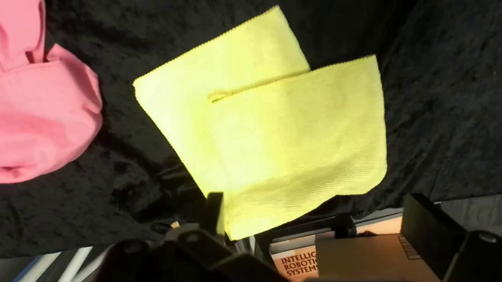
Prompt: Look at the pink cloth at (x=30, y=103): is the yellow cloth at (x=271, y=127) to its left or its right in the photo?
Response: right

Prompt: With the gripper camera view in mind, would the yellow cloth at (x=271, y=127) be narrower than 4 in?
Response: no

